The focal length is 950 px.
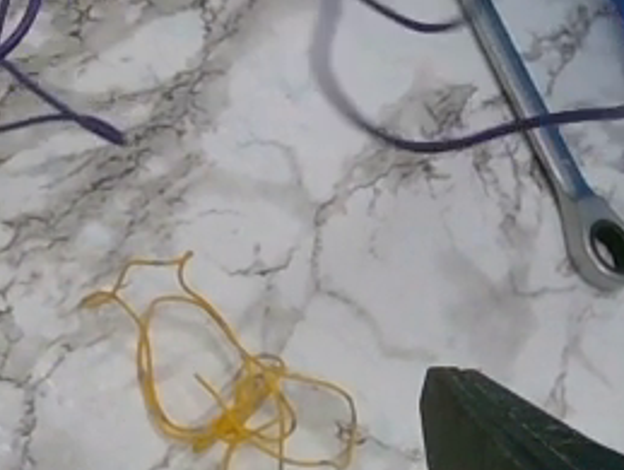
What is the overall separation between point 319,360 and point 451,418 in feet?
0.704

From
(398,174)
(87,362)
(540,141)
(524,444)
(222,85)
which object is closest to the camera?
(524,444)

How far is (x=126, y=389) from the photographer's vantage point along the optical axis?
12.15 inches

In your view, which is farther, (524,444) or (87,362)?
(87,362)

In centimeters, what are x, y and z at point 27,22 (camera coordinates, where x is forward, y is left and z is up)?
(35.9, 11.0, 8.2)

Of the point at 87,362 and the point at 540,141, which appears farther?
the point at 540,141

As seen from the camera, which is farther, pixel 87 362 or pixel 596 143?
pixel 596 143

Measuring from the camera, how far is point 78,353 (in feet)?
1.004

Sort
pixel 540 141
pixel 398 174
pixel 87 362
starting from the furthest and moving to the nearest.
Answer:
pixel 540 141
pixel 398 174
pixel 87 362

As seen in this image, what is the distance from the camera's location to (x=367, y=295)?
0.379 metres

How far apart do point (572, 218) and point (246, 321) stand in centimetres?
18.3

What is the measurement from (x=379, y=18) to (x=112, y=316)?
0.719ft

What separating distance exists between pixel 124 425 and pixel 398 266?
0.142 meters

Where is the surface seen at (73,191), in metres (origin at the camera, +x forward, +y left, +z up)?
(0.334, 0.086, 0.016)

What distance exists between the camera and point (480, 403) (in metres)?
0.130

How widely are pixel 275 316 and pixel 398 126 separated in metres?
0.125

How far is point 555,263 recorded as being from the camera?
1.451ft

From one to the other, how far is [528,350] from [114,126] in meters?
0.196

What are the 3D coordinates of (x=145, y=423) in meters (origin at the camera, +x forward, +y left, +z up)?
(0.307, 0.055, -0.062)

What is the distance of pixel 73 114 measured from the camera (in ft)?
1.146

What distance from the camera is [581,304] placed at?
438mm

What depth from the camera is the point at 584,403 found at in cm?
41.0

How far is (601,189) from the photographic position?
0.485 meters
